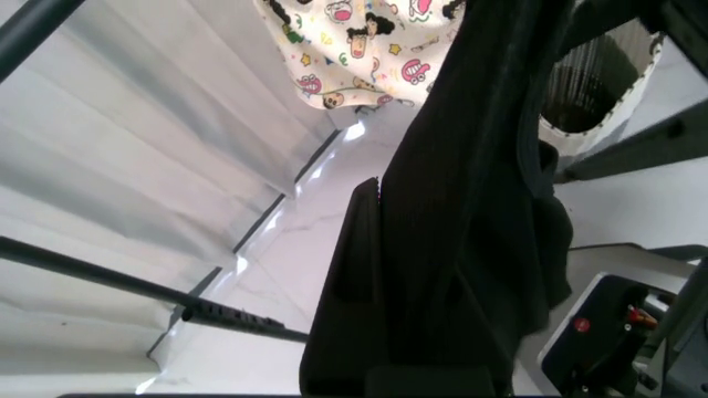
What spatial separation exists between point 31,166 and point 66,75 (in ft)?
0.892

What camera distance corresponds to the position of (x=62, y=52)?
85.8cm

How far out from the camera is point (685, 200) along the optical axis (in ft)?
3.334

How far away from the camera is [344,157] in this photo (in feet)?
5.132

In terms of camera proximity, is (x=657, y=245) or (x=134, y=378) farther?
(x=134, y=378)

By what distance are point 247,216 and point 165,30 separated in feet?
2.534

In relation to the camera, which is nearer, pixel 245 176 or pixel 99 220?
pixel 99 220

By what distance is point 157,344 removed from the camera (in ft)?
4.897

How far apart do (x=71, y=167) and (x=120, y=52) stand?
1.203 feet

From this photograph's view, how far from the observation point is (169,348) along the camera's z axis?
1.468 meters

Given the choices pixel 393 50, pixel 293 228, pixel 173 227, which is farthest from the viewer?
pixel 293 228

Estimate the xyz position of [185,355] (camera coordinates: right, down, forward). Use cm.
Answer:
(-67.2, 62.8, 142.8)

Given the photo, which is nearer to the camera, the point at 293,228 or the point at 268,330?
the point at 268,330

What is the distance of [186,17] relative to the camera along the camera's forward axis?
3.360ft

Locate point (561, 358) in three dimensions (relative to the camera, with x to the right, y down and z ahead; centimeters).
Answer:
(45.6, 34.6, 77.1)

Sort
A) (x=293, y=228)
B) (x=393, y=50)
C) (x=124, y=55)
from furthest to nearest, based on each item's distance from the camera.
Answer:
(x=293, y=228), (x=124, y=55), (x=393, y=50)

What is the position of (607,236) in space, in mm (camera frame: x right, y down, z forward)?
(758, 107, 1048)

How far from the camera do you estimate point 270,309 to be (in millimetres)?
1387

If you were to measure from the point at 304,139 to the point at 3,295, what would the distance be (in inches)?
44.18

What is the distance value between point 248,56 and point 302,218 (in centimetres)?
65.5

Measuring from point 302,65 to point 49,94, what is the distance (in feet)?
2.276

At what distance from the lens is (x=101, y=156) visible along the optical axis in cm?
107.4

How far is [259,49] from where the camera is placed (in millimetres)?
1232
